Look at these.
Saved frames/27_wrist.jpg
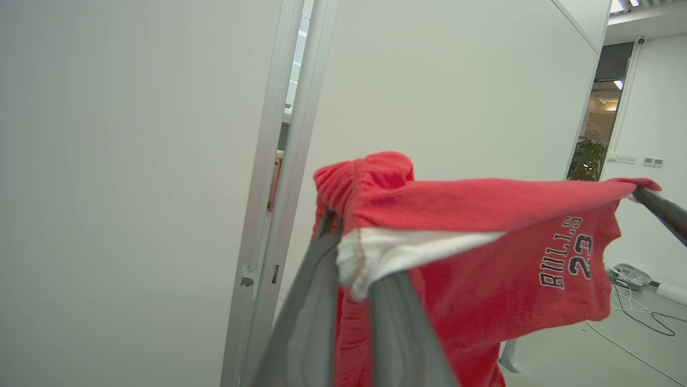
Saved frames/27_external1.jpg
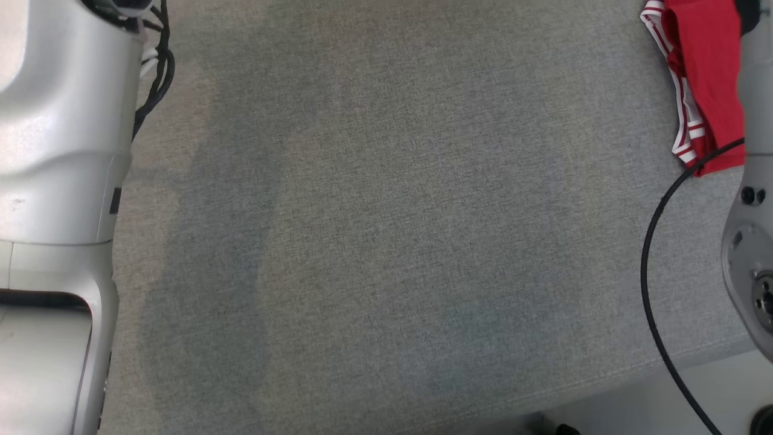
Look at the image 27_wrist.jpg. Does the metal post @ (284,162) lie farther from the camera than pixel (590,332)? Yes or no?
No
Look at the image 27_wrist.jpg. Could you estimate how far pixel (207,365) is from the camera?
Approx. 43.7 cm
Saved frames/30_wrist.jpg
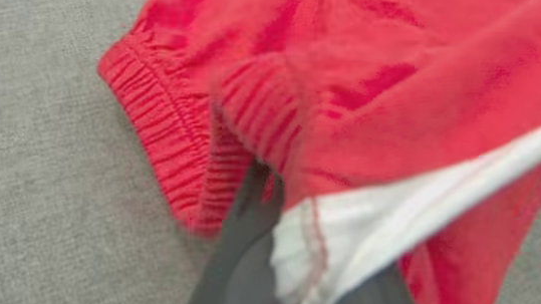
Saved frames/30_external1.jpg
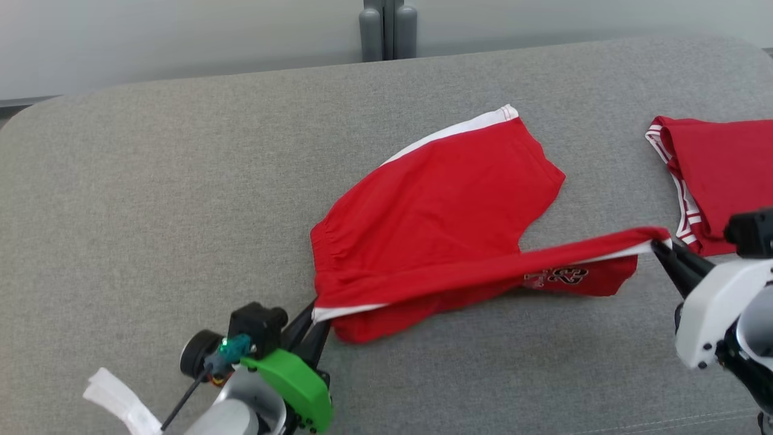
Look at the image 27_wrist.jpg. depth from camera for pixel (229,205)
Approx. 40.1 cm
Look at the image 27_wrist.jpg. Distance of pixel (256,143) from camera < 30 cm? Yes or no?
No
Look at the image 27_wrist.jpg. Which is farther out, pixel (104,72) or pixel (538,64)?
Pixel (538,64)
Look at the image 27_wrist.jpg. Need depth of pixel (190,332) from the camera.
Approx. 41.1 cm
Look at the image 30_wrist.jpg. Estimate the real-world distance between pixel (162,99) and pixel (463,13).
Approx. 17.1 cm
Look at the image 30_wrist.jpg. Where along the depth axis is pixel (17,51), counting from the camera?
Approx. 20.5 cm
